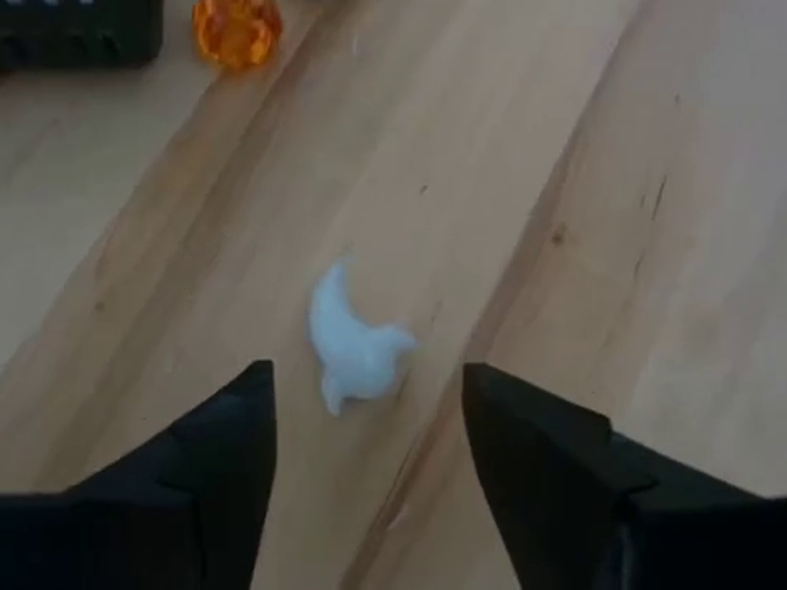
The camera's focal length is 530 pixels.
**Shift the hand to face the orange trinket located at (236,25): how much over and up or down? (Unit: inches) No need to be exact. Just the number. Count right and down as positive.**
[-1, -3]

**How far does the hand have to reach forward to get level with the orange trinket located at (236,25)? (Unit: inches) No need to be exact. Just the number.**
2

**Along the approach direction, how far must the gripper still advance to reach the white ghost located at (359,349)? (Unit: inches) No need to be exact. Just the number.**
1

